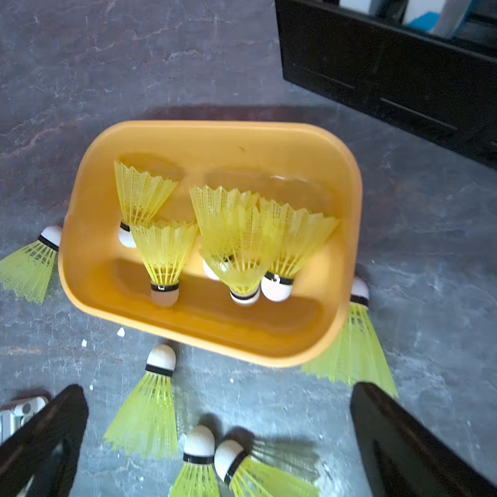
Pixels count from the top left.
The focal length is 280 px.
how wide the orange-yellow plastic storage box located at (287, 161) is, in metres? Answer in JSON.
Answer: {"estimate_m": 0.165}
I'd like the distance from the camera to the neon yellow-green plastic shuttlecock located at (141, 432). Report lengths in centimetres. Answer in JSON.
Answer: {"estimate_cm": 22.6}
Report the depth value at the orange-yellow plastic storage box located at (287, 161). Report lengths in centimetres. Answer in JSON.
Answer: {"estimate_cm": 24.7}
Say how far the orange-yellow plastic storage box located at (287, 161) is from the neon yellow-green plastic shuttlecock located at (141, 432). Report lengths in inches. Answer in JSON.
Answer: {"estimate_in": 9.6}
